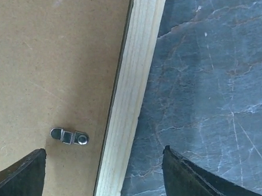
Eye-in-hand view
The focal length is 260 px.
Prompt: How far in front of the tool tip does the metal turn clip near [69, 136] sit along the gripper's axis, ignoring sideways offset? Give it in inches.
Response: 0.4 in

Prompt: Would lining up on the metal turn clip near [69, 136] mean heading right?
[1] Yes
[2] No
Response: [2] No

